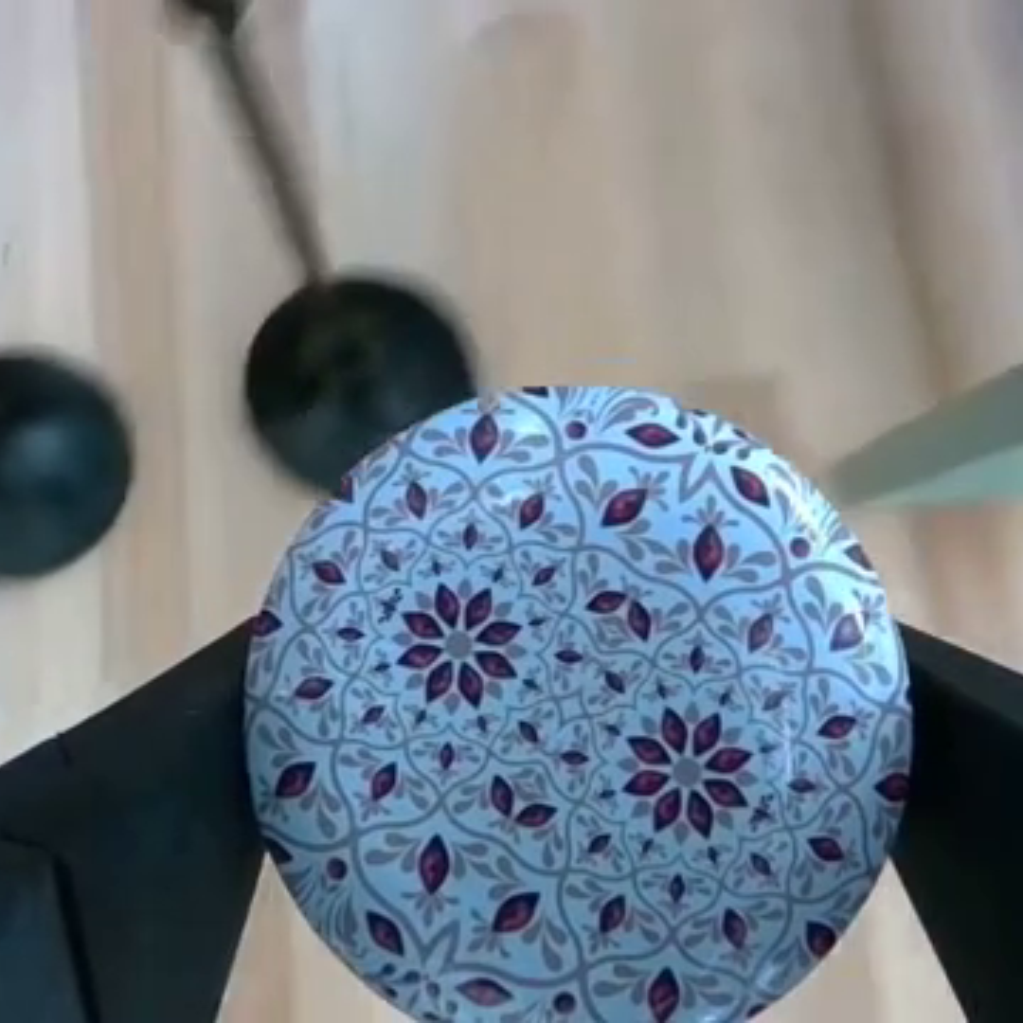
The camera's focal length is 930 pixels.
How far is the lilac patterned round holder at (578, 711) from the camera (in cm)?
8.5
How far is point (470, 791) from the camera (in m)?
0.08
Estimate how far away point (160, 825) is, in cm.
7.0
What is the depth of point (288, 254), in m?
0.29
